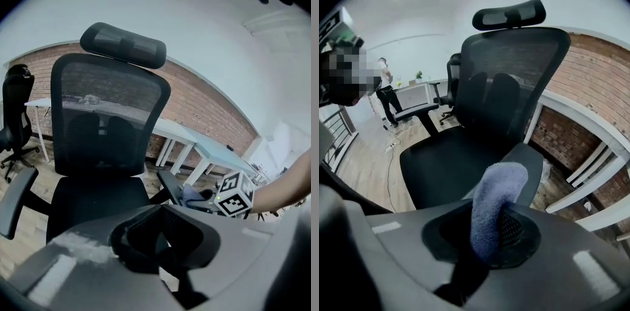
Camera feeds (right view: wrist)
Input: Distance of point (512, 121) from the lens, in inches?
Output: ~13.0 in
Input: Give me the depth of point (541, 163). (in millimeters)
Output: ~164 mm
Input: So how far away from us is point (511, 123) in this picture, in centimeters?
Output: ~33.6 cm
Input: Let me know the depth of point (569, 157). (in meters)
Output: ~0.678 m
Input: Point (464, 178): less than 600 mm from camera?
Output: Yes
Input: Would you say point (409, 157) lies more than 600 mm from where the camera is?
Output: No
